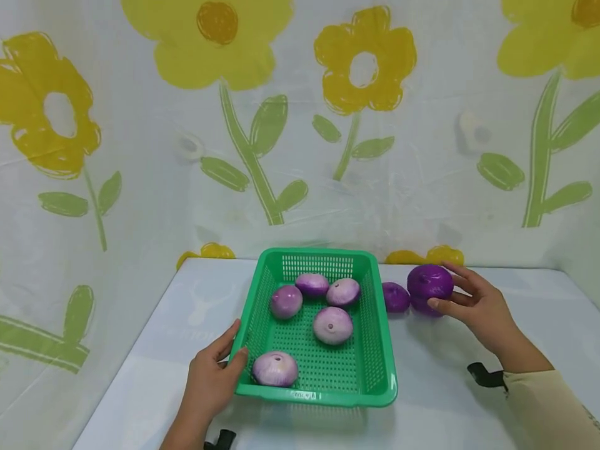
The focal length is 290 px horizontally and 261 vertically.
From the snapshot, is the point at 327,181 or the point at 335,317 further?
the point at 327,181

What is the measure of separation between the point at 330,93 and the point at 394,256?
18.38 inches

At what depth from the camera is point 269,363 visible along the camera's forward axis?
0.508 meters

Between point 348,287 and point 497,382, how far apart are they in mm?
297

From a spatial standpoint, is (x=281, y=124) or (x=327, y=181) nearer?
(x=281, y=124)

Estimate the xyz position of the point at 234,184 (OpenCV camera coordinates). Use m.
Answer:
(-0.156, -0.107, 0.692)

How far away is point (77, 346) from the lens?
45.9 cm

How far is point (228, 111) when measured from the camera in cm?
59.1

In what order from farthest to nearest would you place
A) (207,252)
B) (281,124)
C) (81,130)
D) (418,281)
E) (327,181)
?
1. (207,252)
2. (327,181)
3. (281,124)
4. (418,281)
5. (81,130)

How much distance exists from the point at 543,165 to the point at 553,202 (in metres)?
0.112

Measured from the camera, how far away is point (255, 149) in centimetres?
63.6

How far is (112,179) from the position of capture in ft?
1.670

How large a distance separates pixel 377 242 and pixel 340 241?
9.6 cm

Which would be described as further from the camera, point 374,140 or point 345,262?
point 345,262

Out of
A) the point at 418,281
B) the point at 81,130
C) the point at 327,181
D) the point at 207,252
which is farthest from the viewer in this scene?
the point at 207,252

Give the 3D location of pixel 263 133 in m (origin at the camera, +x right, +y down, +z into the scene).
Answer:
(-0.077, -0.214, 0.618)

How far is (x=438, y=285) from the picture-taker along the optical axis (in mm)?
516

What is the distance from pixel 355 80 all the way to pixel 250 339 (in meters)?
0.568

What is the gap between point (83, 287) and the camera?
0.459m

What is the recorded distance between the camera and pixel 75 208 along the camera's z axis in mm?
429

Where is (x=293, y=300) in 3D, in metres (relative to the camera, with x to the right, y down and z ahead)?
(-0.014, 0.178, 0.624)

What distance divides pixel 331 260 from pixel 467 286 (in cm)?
27.6

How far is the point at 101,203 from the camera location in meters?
0.495
